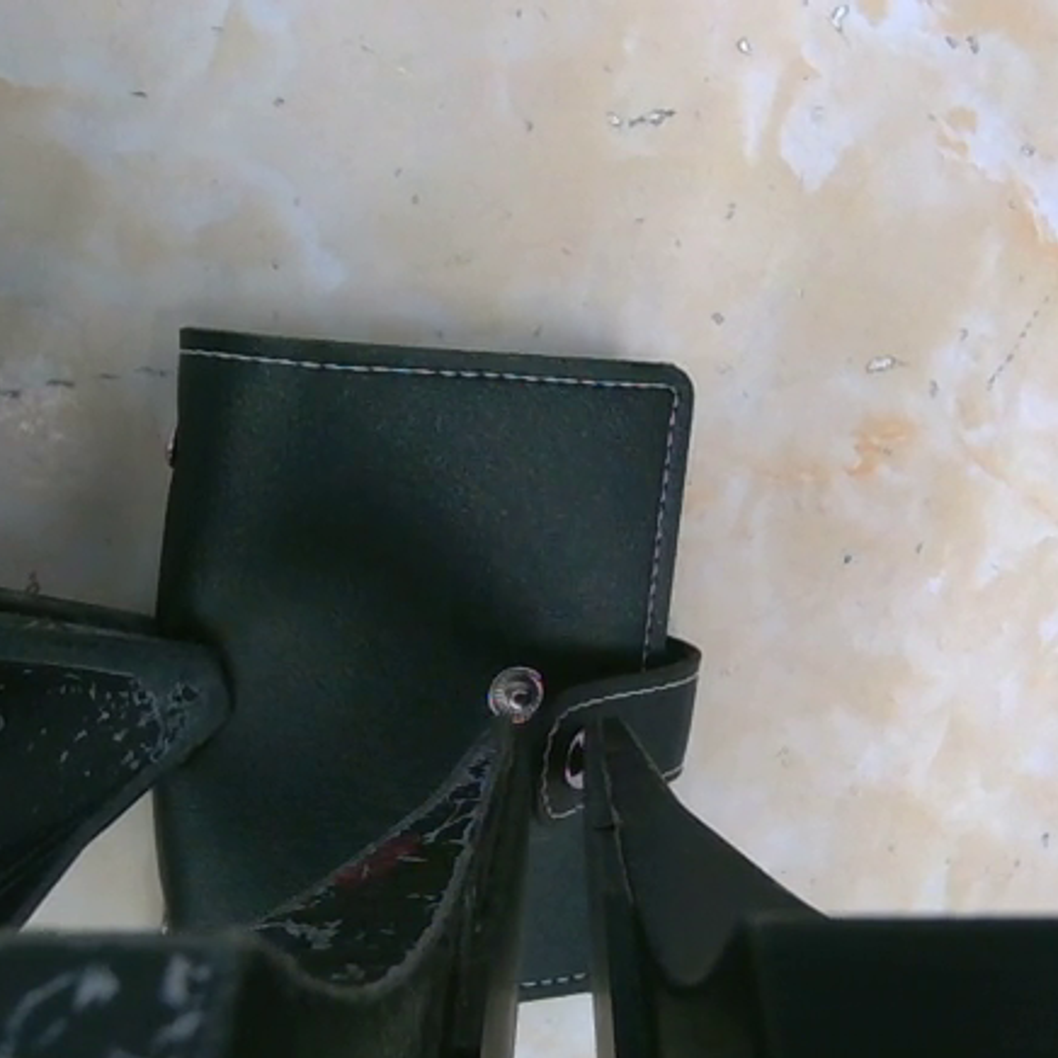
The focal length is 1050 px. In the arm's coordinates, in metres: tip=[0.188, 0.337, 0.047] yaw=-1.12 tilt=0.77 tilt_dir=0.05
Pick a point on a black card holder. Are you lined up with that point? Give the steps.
Black card holder: at (425, 503)
Going straight down, the gripper lands at: (528, 706)
Offset right in the picture: about -0.015 m
Offset up in the picture: about 0.032 m
Picture right, in the arm's axes = (cos(yaw), sin(yaw)) = (cos(-1.12), sin(-1.12)) = (0.436, -0.900)
Picture up, in the arm's axes = (-sin(yaw), cos(yaw)) = (0.900, 0.436)
Move = offset right * picture right + offset up * picture up = -0.015 * (0.436, -0.900) + 0.032 * (0.900, 0.436) = (0.022, 0.027) m
New position = tip + move = (0.188, 0.337) + (0.022, 0.027) = (0.210, 0.364) m
Distance to move = sqrt(0.022^2 + 0.027^2) = 0.035 m
Lined up (within 0.02 m)? 0.035 >= 0.02, so no
